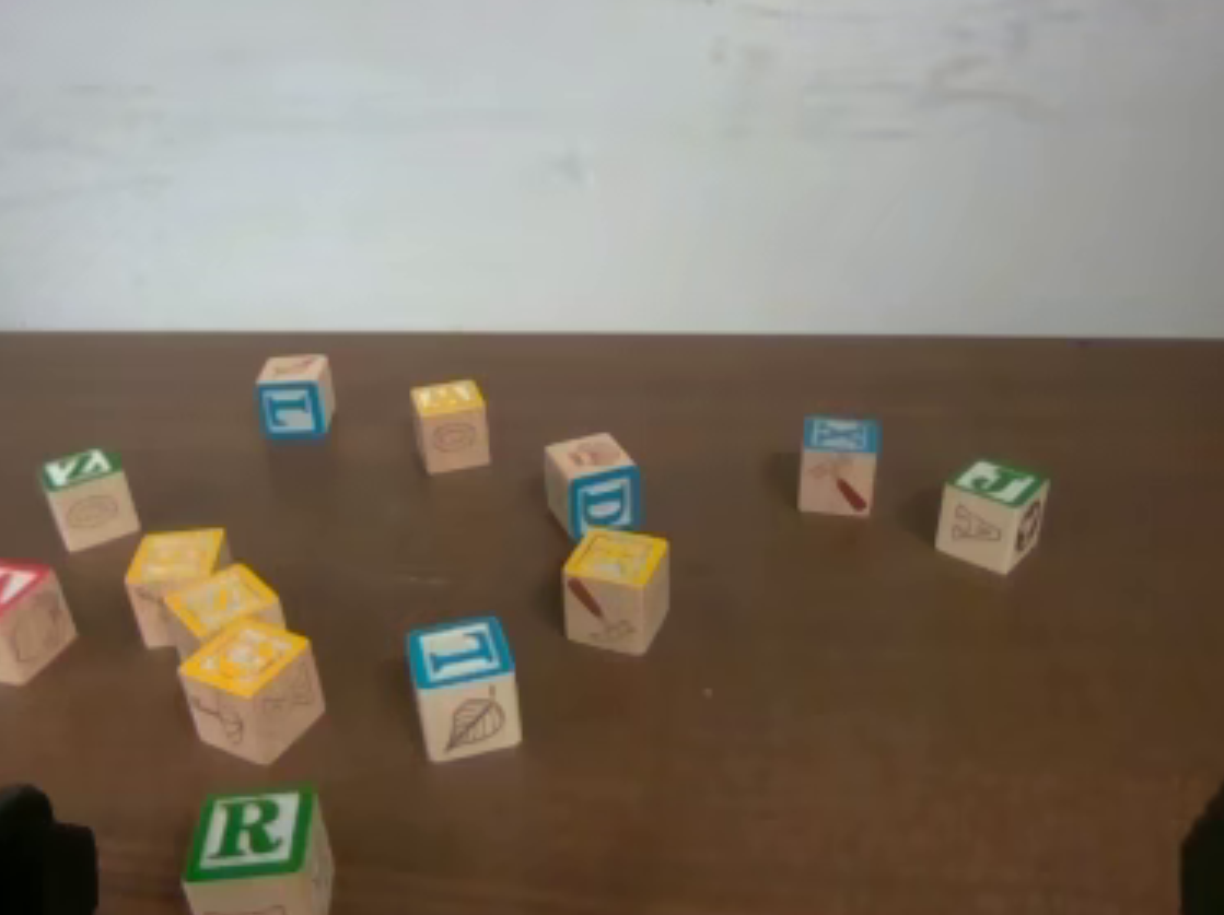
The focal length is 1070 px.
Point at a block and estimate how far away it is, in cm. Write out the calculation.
Location: (260, 844)
Endpoints: (184, 880), (334, 867)
Span in pixels = √((334 − 184)² + (880 − 867)²) = 151 px
Actual span ≈ 3.8 cm
Depth = focal length × actual span ÷ span in pixels = 1070 × 3.8 ÷ 151 = 26.9 cm
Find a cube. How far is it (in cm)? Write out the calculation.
Location: (457, 657)
Endpoints: (454, 625), (477, 751)
Span in pixels = √((477 − 454)² + (751 − 625)²) = 128 px
Actual span ≈ 4.0 cm
Depth = focal length × actual span ÷ span in pixels = 1070 × 4.0 ÷ 128 = 33.4 cm
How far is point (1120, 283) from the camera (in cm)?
59.9
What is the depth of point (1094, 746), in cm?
33.3
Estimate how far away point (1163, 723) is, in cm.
34.1
